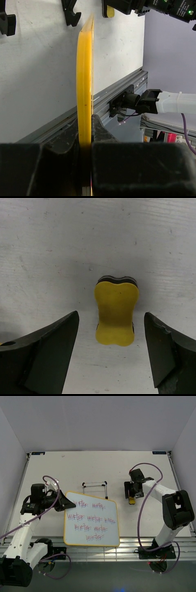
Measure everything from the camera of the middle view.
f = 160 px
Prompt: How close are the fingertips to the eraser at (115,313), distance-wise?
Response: about 6 millimeters

